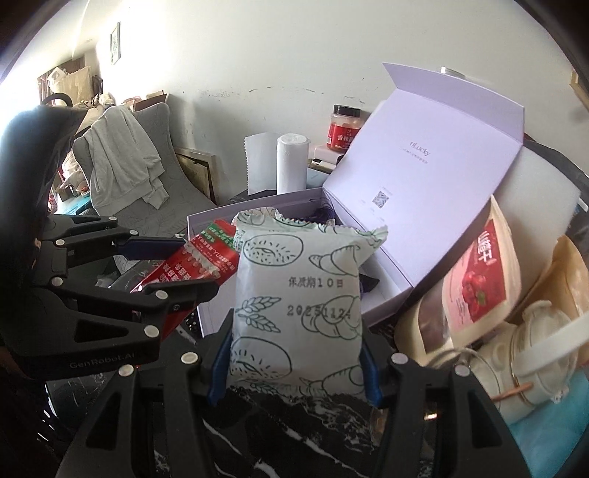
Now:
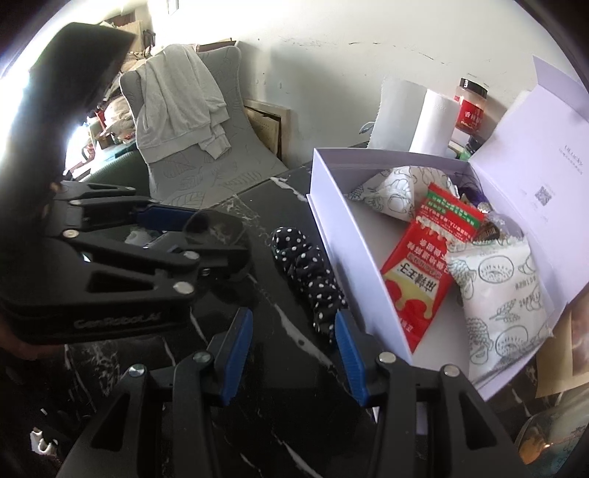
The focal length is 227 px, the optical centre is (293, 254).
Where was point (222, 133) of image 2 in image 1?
[160, 185]
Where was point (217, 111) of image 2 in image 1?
[154, 166]
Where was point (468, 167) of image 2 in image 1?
[322, 191]
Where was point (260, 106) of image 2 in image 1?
[191, 153]
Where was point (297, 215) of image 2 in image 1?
hidden
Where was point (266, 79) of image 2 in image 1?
[193, 129]
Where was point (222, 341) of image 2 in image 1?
on the gripper
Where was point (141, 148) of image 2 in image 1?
[96, 207]
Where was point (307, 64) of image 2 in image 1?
[221, 114]
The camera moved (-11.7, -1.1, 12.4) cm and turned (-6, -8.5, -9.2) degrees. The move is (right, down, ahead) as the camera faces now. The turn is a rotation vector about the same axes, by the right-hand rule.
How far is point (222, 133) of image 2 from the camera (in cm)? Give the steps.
Match in image 1: (160, 185)
Lens distortion: too large to triangulate
Depth ≈ 69.5 cm
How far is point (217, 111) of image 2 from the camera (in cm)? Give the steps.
Match in image 1: (154, 166)
Lens distortion: too large to triangulate
Depth ≈ 64.2 cm
